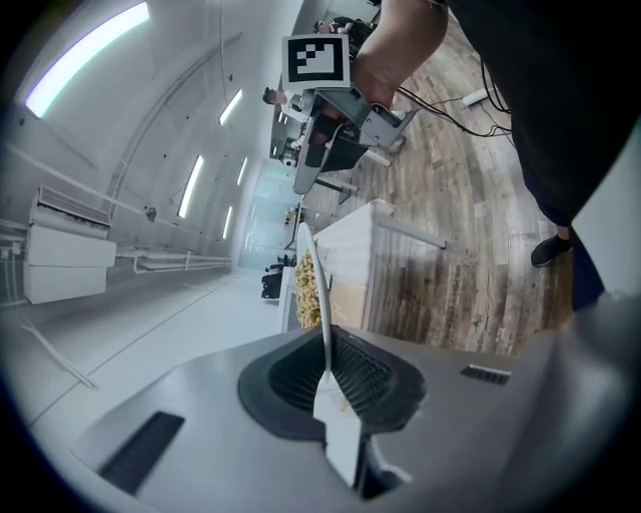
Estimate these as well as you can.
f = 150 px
**Question:** Need depth of point [214, 297] from the camera. (Unit: centimetres) Tell me briefly.
**Answer:** I'd estimate 219.8cm.

**Question:** Which has the larger distance to the camera, point [334, 310] or point [413, 244]? Tell me briefly.
**Answer:** It would be point [413, 244].

**Question:** Where along the depth axis is point [336, 268], counting from the camera (centimetres)? Tell me briefly.
**Answer:** 85.2cm.

**Question:** How far back is point [203, 210] relative to point [461, 220], as seen by the camera (centimetres)? Tell me briefly.
**Answer:** Point [203, 210] is 332.3cm farther back.

